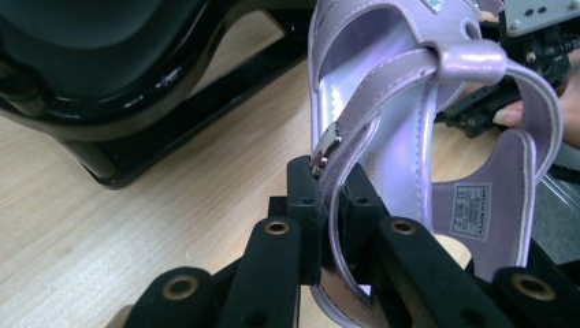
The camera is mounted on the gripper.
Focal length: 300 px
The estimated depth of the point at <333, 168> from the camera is 9 centimetres.
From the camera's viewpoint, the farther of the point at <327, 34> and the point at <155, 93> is the point at <155, 93>.
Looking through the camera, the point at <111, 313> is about 20 centimetres away.
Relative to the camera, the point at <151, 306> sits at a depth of 5 centimetres.
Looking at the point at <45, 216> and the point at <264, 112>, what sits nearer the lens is the point at <45, 216>.
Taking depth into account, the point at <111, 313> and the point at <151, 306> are 19 centimetres apart.
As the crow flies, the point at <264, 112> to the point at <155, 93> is 14 centimetres.
